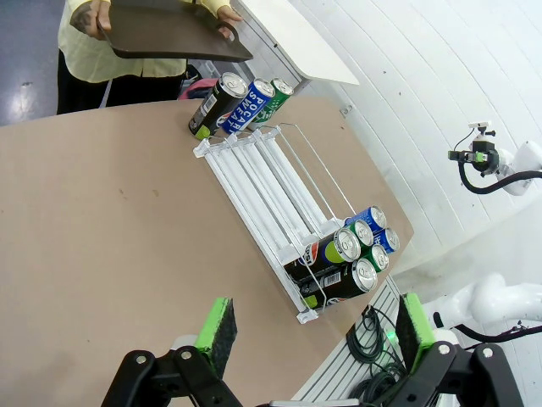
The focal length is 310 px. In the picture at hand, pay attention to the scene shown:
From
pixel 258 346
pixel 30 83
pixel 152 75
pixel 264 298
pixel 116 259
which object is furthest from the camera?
pixel 30 83

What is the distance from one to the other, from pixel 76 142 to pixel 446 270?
217.8cm

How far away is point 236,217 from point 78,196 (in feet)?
0.906

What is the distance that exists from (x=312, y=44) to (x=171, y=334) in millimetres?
1390

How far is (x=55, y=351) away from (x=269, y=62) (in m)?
2.432

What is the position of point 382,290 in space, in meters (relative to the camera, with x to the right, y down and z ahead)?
(0.388, 0.286, 0.989)

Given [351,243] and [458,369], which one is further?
[351,243]

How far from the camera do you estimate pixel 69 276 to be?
0.330 m

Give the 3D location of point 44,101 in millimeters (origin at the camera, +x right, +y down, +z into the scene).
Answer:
(-1224, -575, 1272)

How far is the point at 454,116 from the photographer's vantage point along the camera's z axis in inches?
63.08

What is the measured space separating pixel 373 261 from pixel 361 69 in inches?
70.24

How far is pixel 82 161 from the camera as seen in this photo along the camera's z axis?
40.7 centimetres

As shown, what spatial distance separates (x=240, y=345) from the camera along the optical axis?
440 millimetres

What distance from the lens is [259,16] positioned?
1.116m

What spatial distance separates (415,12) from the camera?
1.545 metres

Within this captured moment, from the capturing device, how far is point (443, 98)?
63.51 inches

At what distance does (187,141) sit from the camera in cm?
55.9

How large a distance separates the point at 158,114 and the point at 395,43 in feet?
5.834

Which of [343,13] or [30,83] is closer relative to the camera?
[30,83]

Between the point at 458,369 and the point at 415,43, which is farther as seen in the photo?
the point at 415,43

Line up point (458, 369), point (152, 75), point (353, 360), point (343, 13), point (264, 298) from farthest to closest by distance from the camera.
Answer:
point (343, 13) > point (152, 75) > point (353, 360) > point (264, 298) > point (458, 369)

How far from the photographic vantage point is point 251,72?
2.425 meters

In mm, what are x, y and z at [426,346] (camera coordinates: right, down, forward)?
(55, 49, 91)
